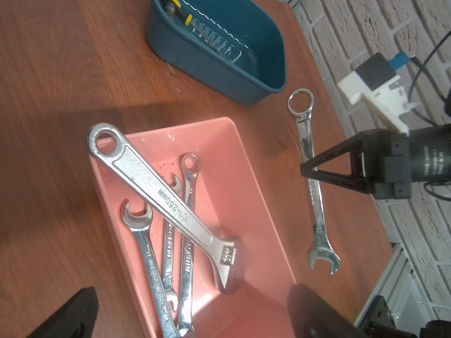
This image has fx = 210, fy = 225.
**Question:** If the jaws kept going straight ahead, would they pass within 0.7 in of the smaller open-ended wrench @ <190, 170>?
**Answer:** No.

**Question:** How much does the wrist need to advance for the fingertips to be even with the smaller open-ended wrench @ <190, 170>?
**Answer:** ~19.9 cm.

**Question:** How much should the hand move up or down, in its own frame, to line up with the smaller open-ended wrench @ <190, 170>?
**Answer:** Down by 4.1 cm.

